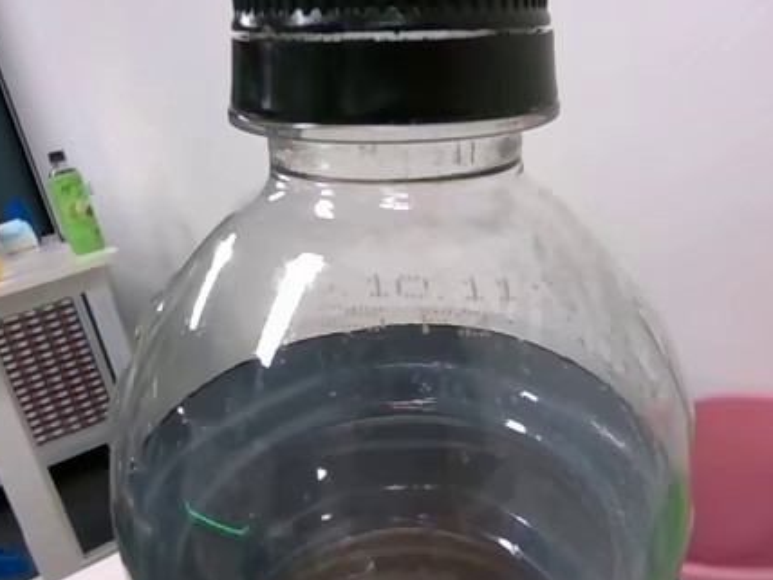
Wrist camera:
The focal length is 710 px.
How wide do my fingers need to spread to hold the bottle located at (73, 199) (cm)? Answer: ~6.0 cm
Actual length of the bottle located at (73, 199), please. Measure in cm. Answer: ~18.4 cm
how far away is the bottle located at (73, 199) from the camera in this shot
Measure in cm. Answer: ~124.3 cm
So how far is the bottle located at (73, 199) from the pink bin located at (768, 497) (cm)? Answer: ~118.7 cm
